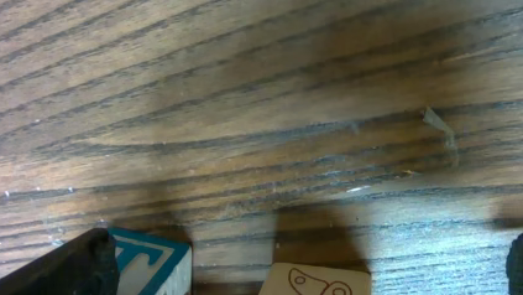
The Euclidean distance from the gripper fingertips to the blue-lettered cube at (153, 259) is 50 mm.
